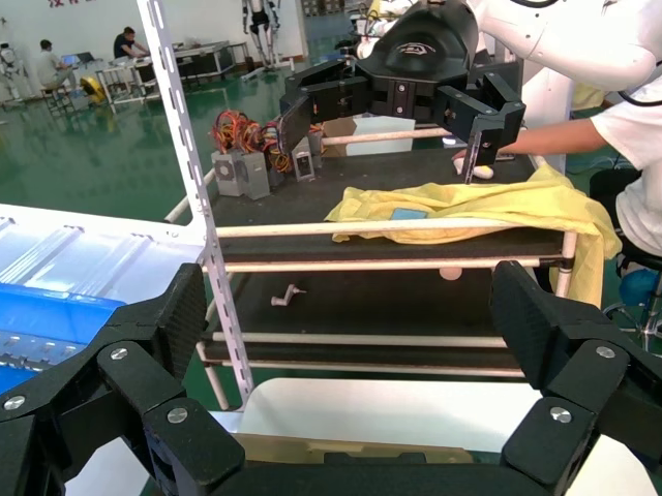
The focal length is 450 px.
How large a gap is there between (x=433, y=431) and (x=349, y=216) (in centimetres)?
70.5

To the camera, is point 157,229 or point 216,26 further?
point 216,26

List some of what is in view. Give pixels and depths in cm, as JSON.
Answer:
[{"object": "side cart", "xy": [378, 248], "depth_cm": 120.2}]

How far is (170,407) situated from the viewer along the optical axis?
0.286ft

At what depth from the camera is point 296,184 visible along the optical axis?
5.219 ft

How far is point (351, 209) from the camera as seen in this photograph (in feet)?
4.316

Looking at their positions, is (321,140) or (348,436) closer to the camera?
(348,436)

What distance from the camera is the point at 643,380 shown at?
0.104 m

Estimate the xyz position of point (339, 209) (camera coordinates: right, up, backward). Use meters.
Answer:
(0.025, 0.113, -1.325)

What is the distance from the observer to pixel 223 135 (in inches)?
61.01

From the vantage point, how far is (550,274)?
3.805 feet

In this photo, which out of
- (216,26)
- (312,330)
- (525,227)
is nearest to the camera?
(525,227)

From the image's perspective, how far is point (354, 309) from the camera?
1.601 meters

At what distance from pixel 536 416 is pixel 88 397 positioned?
0.096m

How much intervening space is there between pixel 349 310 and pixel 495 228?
63.1cm

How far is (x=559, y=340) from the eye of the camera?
0.388ft

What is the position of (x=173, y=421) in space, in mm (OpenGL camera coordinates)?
(-30, -33, -84)

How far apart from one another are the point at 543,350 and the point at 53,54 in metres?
7.219
